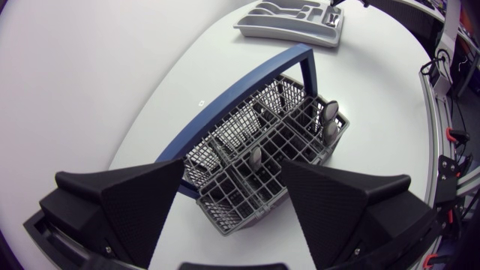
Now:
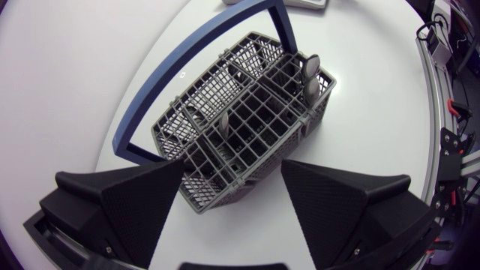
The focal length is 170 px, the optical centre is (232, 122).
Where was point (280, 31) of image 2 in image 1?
[305, 77]
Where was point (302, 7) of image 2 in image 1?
[316, 45]
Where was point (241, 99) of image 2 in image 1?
[268, 136]
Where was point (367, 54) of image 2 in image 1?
[374, 91]
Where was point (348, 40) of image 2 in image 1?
[358, 79]
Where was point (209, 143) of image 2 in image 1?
[238, 174]
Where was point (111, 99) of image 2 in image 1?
[126, 116]
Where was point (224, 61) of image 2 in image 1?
[251, 98]
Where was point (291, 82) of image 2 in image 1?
[311, 122]
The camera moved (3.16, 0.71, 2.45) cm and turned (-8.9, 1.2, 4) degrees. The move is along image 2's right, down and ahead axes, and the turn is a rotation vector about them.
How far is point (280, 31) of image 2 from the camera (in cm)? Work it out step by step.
Match in image 1: (305, 77)
Lens distortion: too large to triangulate
Depth by eye: about 16.1 cm
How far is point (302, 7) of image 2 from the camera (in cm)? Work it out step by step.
Match in image 1: (316, 45)
Lens distortion: too large to triangulate
Depth by eye: about 36.8 cm
